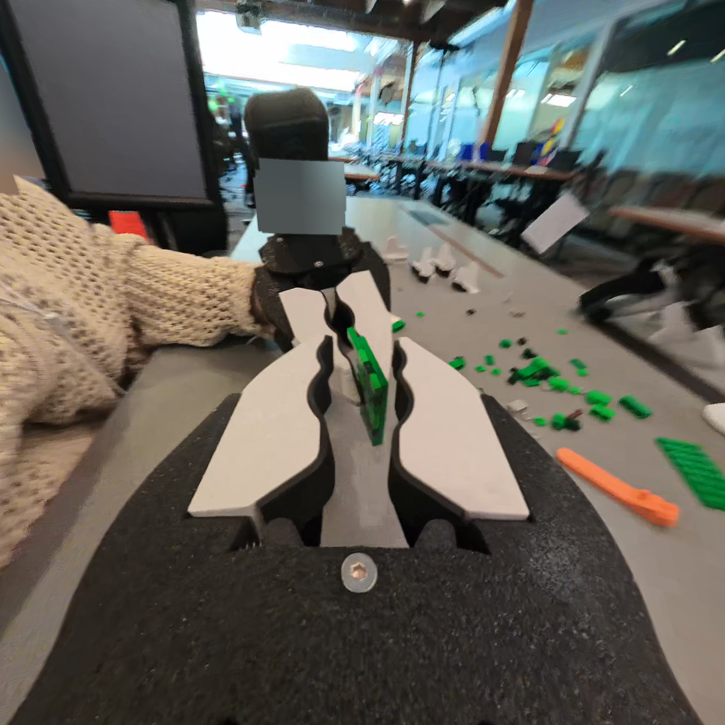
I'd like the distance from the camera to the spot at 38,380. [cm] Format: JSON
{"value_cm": 17.7}
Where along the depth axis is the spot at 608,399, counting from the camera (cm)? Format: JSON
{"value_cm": 30.0}
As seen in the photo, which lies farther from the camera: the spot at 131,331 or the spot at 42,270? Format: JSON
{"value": "spot at 131,331"}
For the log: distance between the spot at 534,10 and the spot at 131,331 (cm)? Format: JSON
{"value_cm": 739.4}
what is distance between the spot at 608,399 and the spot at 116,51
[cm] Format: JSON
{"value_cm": 79.4}
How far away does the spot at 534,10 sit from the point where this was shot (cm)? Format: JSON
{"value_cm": 460.9}
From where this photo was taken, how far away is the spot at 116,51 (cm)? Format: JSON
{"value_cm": 44.7}
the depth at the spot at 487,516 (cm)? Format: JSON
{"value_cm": 6.2}
